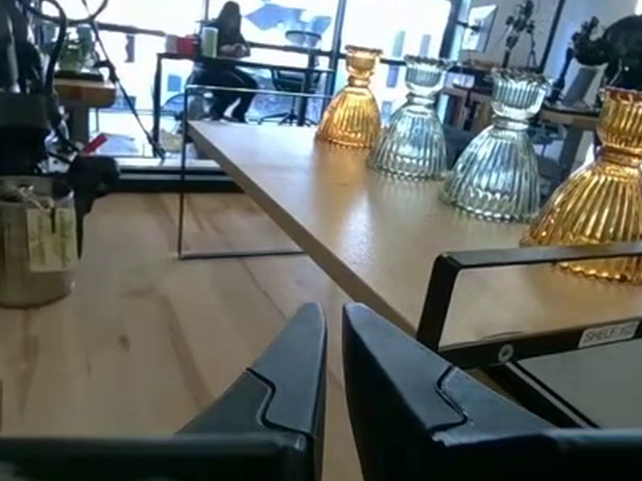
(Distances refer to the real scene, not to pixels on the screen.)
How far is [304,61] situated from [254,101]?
53.9 cm

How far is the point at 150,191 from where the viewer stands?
29.09 inches

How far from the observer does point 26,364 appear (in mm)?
355

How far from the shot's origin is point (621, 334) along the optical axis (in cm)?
23.1

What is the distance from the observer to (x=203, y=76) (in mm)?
3447

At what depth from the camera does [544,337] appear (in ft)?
0.689

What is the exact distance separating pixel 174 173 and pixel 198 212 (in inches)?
4.73

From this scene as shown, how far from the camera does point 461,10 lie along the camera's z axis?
408.3 centimetres

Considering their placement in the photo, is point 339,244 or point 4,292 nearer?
point 339,244

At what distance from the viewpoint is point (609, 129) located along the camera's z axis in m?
0.268

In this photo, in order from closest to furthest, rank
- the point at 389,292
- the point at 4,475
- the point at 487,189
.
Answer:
the point at 4,475 → the point at 389,292 → the point at 487,189

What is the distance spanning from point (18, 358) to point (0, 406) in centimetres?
5.1

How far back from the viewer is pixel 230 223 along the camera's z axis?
0.675 meters

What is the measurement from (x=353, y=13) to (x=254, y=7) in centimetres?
75.9

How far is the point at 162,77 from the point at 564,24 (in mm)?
3037

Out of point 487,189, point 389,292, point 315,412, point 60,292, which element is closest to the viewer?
point 315,412

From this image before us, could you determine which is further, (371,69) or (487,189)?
(371,69)

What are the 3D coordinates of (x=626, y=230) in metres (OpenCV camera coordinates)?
(0.152, -0.005, 0.267)

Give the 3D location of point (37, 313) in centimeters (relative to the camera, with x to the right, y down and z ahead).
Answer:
(-23.3, 6.0, 41.5)

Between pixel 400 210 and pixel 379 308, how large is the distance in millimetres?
129

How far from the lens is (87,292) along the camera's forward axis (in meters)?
0.460

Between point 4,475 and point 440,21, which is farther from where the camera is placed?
point 440,21

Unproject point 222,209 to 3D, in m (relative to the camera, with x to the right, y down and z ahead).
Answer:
(-0.138, -0.044, 0.724)
